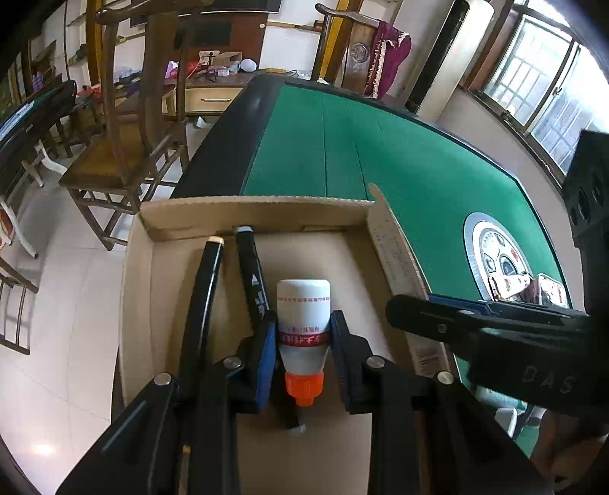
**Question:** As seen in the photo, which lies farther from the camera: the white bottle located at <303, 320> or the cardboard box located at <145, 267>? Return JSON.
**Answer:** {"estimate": "cardboard box"}

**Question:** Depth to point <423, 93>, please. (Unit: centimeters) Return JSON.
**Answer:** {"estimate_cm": 131}

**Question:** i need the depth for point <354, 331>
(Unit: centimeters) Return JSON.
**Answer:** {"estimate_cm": 17}

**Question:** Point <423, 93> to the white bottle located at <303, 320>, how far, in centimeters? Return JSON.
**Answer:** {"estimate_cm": 200}

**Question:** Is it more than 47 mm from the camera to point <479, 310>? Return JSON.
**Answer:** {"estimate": true}

